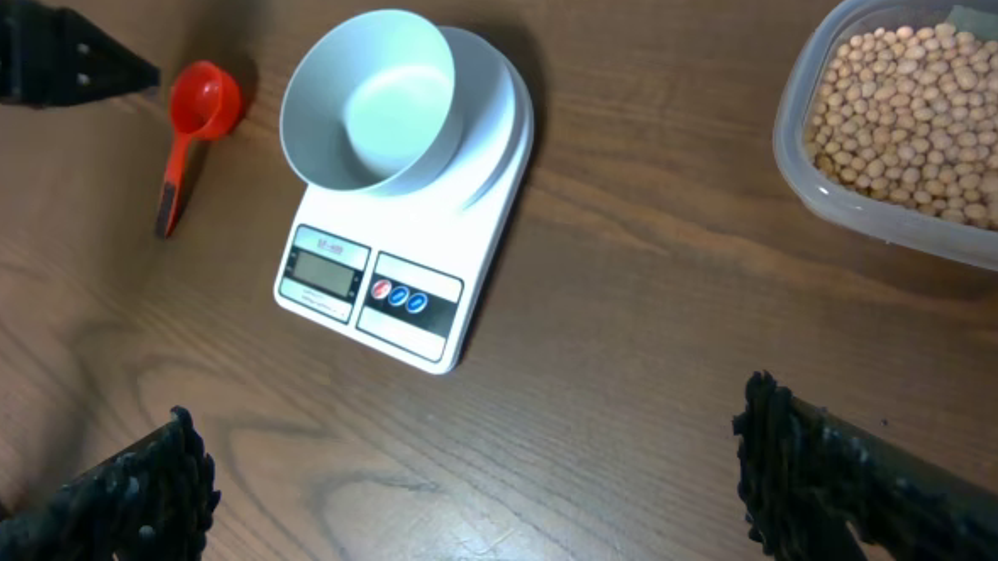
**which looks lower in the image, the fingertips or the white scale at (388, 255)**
the fingertips

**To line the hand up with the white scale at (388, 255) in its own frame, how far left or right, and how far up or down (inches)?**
left: 2; down: 3

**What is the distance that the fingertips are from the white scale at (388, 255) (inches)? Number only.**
11

